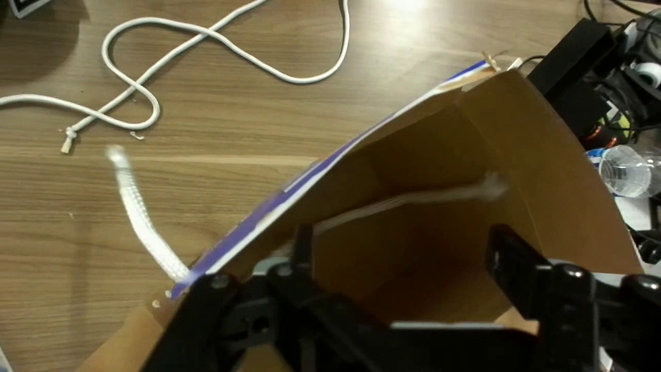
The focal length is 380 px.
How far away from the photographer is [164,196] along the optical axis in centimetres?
46.2

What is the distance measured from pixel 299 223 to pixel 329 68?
0.705 feet

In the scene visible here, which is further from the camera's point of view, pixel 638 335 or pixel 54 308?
pixel 54 308

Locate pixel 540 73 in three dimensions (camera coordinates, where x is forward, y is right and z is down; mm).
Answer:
(506, 279, -154)

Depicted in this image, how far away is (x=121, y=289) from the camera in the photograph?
1.465ft

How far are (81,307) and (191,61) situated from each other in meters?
0.32

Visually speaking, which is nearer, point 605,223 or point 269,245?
point 605,223

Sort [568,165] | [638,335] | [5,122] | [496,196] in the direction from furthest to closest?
[5,122] > [496,196] > [568,165] > [638,335]

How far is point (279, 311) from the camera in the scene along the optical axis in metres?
0.11

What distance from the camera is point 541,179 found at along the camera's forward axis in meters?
0.27

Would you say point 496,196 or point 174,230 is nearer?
point 496,196

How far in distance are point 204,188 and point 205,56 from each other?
17.0 cm

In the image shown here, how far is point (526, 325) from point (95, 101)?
50.9cm

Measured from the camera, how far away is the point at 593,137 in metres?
0.54

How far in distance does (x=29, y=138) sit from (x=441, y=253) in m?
0.51

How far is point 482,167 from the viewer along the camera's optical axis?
0.32 m

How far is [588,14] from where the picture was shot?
61.6 cm

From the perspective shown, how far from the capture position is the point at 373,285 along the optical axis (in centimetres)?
50.5

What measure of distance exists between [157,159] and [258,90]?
15.2 centimetres

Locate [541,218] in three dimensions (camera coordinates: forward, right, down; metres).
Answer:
(0.293, 0.162, 0.024)

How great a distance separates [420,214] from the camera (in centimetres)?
48.7

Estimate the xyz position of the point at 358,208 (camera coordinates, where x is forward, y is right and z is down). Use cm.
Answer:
(50.7, 3.5, 2.7)

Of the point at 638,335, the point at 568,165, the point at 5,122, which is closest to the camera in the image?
the point at 638,335
